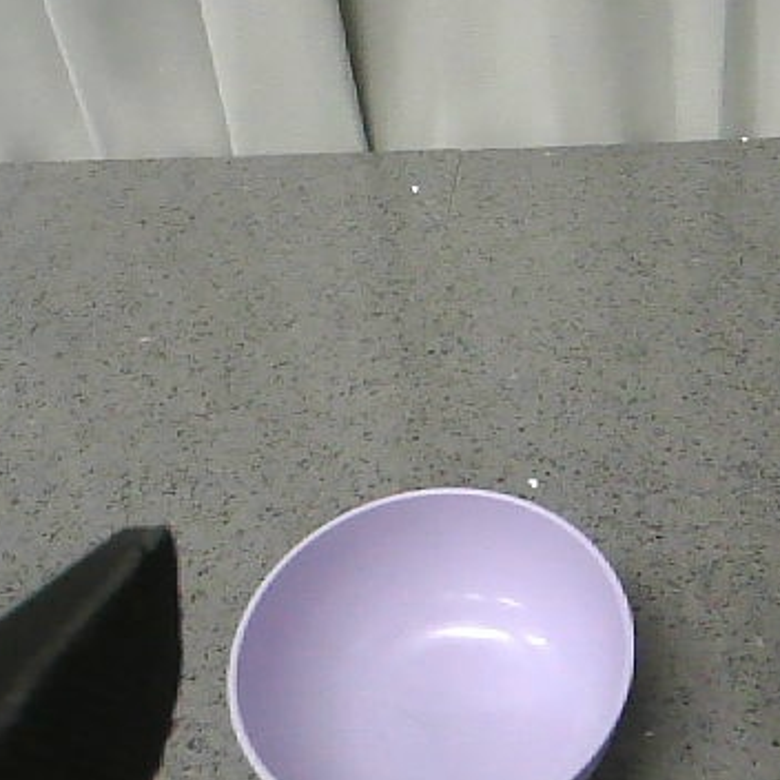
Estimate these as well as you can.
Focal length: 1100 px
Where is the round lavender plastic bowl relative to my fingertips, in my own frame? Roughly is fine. Left by 20 mm / down by 186 mm / forward by 240 mm
